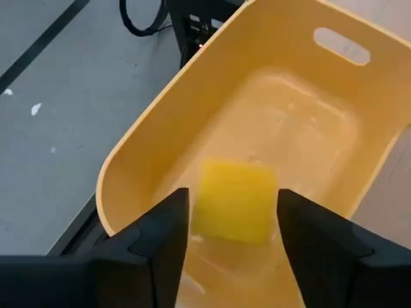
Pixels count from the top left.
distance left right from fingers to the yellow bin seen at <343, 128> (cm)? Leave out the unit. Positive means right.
7.5
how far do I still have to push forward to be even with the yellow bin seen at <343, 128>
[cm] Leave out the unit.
7.3
